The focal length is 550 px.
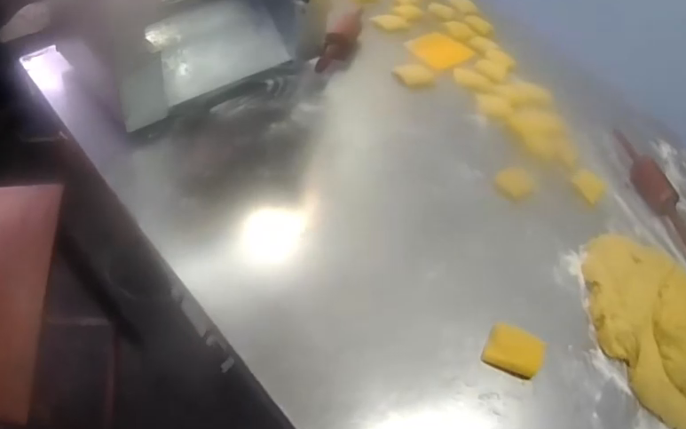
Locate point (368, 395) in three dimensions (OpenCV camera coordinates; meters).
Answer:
(0.039, 0.220, 0.650)

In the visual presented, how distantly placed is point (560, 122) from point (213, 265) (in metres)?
0.812

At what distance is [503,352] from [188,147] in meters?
0.587

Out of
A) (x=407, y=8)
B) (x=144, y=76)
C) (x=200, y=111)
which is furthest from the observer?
(x=407, y=8)

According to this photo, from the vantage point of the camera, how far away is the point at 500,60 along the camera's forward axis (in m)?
1.270

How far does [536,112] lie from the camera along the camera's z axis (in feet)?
3.669

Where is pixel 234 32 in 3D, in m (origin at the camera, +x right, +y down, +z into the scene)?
(-0.199, -0.353, 1.006)

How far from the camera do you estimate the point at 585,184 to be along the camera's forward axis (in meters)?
0.987

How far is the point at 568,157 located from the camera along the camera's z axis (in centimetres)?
102.3

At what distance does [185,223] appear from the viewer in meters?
0.781

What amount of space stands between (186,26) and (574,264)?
31.76 inches

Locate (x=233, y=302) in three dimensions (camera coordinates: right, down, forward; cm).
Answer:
(-14.4, 11.8, 71.1)

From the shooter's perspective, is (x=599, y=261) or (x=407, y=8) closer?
(x=599, y=261)

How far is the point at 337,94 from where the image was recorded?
1049 millimetres

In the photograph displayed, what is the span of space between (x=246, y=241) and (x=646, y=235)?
784 millimetres

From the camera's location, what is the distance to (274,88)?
1020 millimetres

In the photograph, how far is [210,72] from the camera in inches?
37.68

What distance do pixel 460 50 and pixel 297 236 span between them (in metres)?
0.719

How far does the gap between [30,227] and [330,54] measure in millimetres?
710

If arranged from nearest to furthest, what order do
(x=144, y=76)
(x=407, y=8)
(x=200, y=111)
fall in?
(x=144, y=76) → (x=200, y=111) → (x=407, y=8)

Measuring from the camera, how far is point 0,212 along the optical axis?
0.938m
